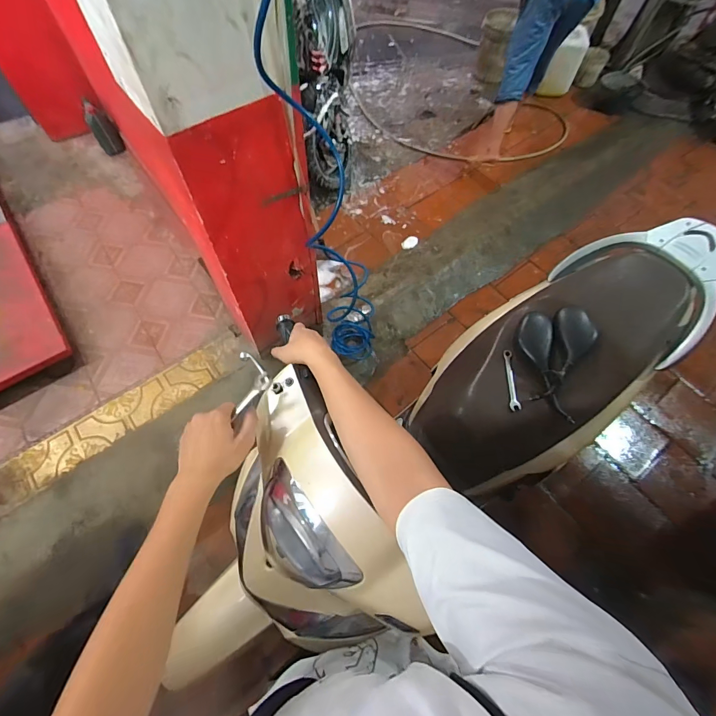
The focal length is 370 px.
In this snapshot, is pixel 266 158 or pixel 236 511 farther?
pixel 266 158

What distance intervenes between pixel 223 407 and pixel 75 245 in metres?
2.059

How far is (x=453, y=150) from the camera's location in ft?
7.881

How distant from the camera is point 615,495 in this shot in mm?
1416

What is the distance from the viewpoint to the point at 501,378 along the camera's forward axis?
0.898 m

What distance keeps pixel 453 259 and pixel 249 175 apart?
1.258 m

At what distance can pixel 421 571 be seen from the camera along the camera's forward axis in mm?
355

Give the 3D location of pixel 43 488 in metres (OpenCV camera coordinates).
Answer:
(-1.203, 0.499, 1.427)

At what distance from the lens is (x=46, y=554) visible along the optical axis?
1.326 metres

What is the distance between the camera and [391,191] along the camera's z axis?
7.692ft

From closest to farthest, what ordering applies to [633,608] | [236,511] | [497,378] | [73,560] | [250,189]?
[236,511] → [497,378] → [250,189] → [633,608] → [73,560]

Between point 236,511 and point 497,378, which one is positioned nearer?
point 236,511

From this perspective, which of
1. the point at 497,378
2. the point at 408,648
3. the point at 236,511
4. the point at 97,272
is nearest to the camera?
the point at 408,648

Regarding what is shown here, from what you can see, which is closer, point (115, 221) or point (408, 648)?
point (408, 648)

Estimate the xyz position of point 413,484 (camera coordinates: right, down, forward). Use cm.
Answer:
(6.6, 14.9, 44.0)

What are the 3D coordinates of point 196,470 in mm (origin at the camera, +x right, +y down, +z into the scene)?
(-199, 139, 461)

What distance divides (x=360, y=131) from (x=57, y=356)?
7.258 ft

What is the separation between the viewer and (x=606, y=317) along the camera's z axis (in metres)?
1.059

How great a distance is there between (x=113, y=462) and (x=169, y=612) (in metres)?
1.366

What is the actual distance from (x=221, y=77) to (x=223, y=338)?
1.174 meters

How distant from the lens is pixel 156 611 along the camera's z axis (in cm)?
37.1

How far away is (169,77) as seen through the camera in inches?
28.55

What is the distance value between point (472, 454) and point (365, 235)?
5.364 feet
